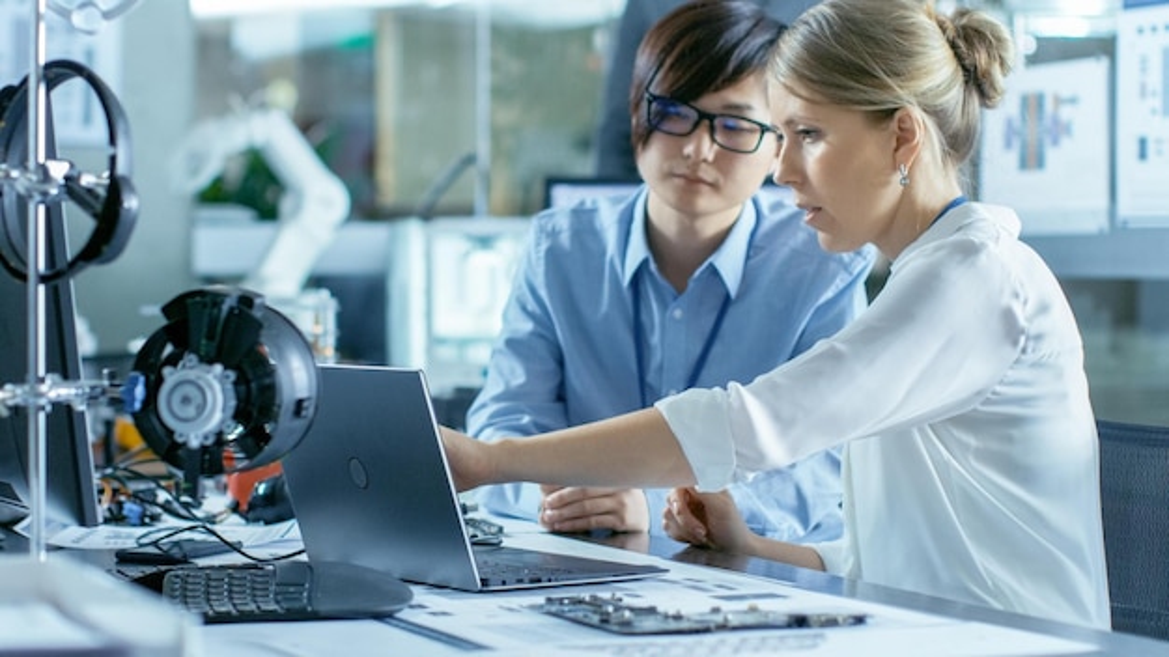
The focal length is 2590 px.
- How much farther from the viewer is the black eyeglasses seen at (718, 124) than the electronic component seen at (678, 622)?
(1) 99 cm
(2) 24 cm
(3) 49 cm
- 1
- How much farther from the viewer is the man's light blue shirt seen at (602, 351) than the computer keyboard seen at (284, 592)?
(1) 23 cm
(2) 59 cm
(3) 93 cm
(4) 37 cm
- 3
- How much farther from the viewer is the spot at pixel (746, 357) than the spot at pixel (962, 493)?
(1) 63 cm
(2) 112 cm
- 1
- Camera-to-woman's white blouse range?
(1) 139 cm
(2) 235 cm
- 2
